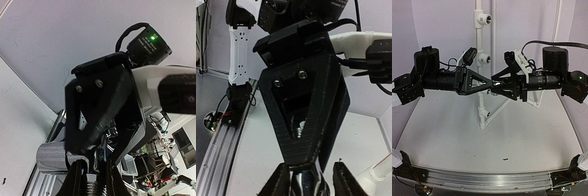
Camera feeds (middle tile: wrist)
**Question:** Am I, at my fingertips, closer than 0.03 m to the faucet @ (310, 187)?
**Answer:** Yes.

